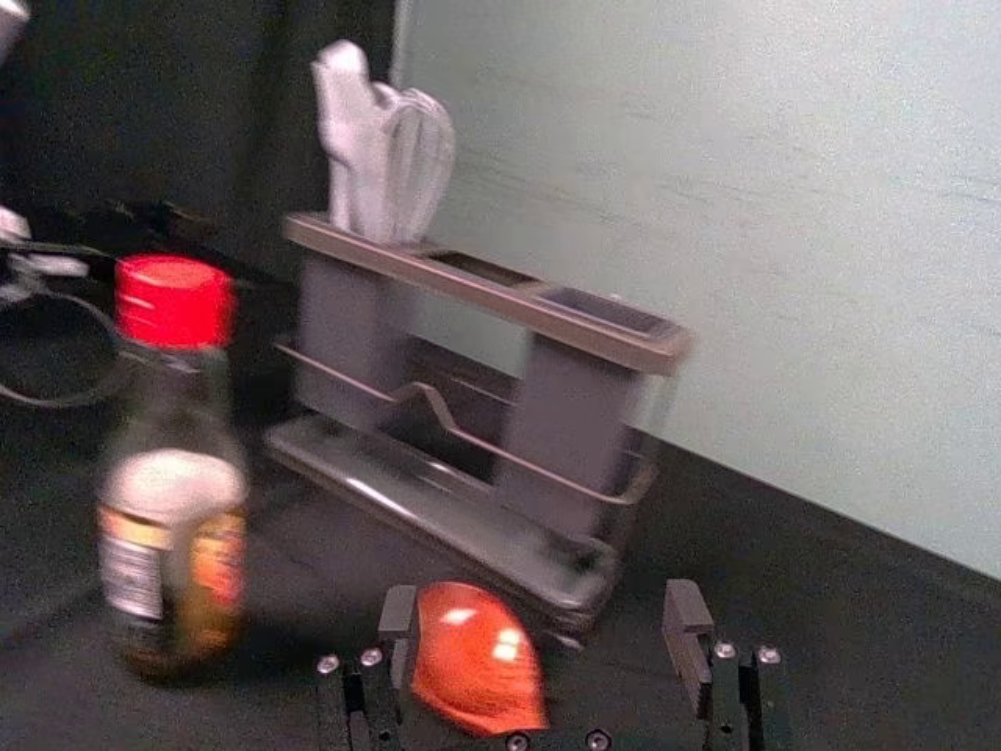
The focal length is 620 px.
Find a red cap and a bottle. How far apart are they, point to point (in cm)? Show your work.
Red cap: pixel (175, 301), depth ≈ 19.4 cm
Bottle: pixel (172, 492), depth ≈ 21.7 cm
Difference in the image plane ≈ 6.6 cm
Depth difference = 21.7 - 19.4 = 2.3 cm
Straight-line distance = √(difference in the image plane² + depth difference²) = √(6.6² + 2.3²) = 7.0 cm
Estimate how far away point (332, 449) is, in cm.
42.1
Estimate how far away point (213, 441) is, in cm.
22.4
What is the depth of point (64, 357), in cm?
47.4
